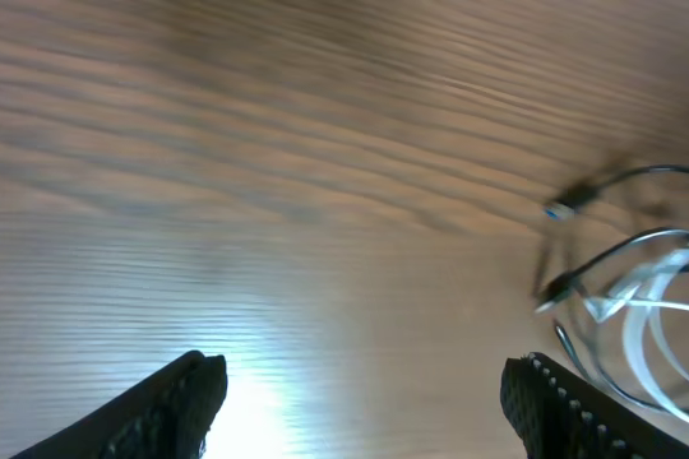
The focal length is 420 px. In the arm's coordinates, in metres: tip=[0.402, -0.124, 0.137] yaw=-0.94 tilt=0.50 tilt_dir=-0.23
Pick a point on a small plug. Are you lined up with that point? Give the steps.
Small plug: at (565, 204)
Spot straight below the gripper: (262, 256)
Offset right in the image ~ 0.216 m
Offset up in the image ~ 0.026 m
Image right, in the arm's axes = (cos(yaw), sin(yaw)) = (cos(-0.94), sin(-0.94)) = (0.590, -0.808)
Image up, in the arm's axes = (-sin(yaw), cos(yaw)) = (0.808, 0.590)
Move = offset right * image right + offset up * image up = 0.216 * (0.590, -0.808) + 0.026 * (0.808, 0.590) = (0.148, -0.159) m
Goal = tip + move = (0.402, -0.124) + (0.148, -0.159) = (0.550, -0.283) m
Length of the move = sqrt(0.148**2 + (-0.159)**2) = 0.217 m
Lined up (within 0.02 m)? 0.217 >= 0.02, so no
